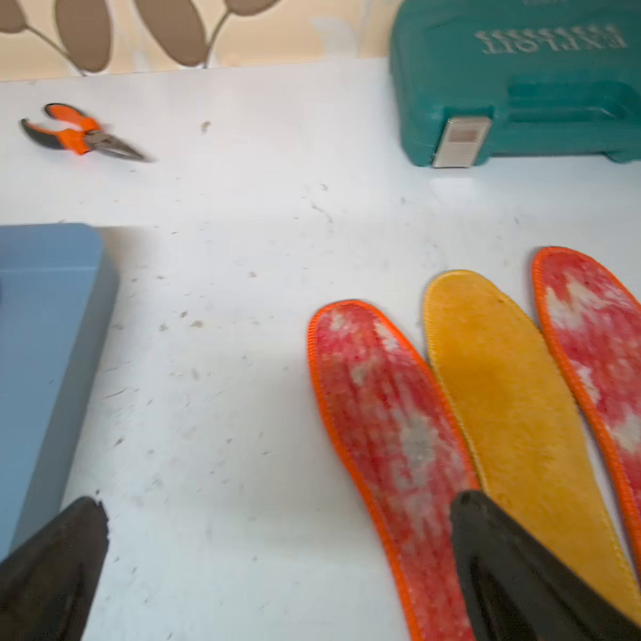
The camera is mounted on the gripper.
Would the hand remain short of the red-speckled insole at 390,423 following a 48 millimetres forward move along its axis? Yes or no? yes
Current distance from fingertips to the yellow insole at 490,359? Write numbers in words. two hundred one millimetres
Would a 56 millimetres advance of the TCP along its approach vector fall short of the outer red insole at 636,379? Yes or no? yes
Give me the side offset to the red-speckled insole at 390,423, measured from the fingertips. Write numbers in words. right seventy-one millimetres
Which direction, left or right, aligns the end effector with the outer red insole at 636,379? right
